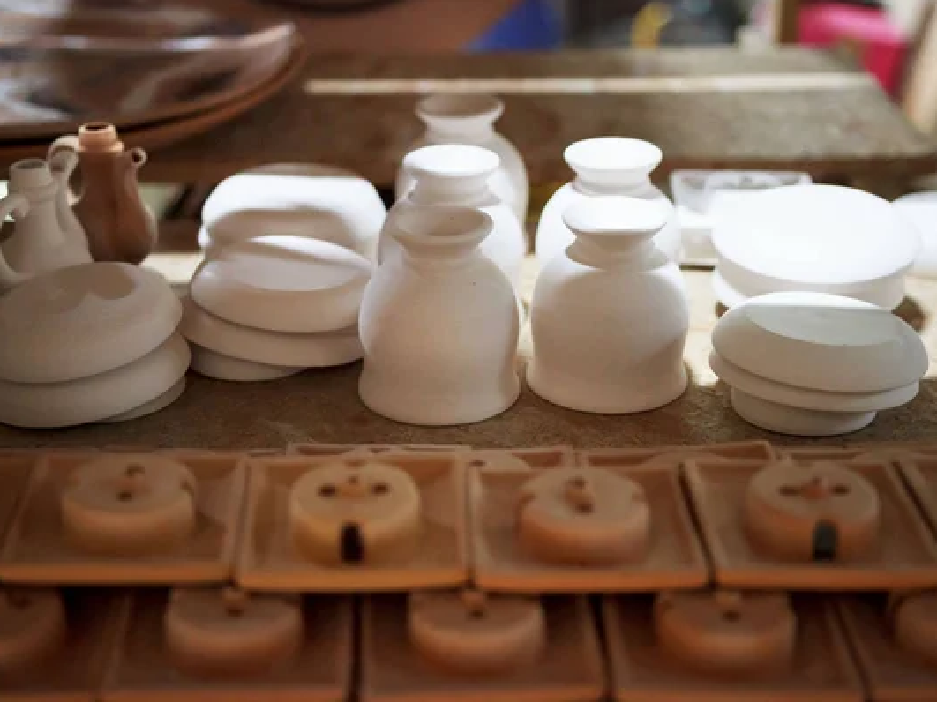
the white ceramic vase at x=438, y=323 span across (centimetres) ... 6.9
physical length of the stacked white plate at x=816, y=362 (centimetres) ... 9.4
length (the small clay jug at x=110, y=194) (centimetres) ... 7.2
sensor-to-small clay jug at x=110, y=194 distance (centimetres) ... 95.1
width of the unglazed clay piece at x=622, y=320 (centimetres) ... 7.0
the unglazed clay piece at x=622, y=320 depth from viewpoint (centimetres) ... 84.0
